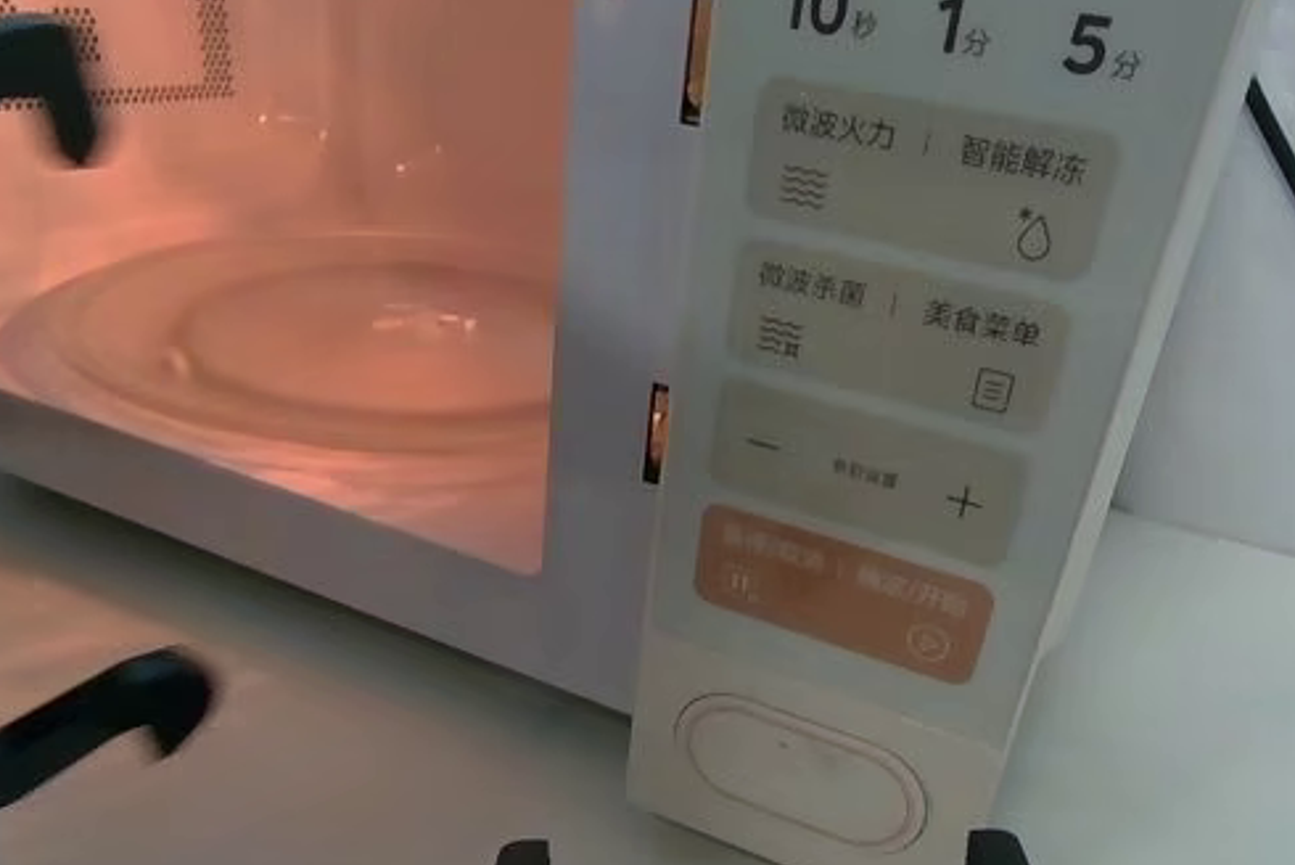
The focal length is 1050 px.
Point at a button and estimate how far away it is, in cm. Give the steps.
Pixel: (804, 773)
Endpoints: (680, 728), (923, 818)
Span in pixels = √((923 - 680)² + (818 - 728)²) = 259 px
Real span ≈ 5.6 cm
Distance = focal length · real span / span in pixels = 1050 · 5.6 / 259 = 22.7 cm
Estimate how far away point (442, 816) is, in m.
0.260
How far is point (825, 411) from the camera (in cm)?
19.0
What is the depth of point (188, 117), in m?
0.510
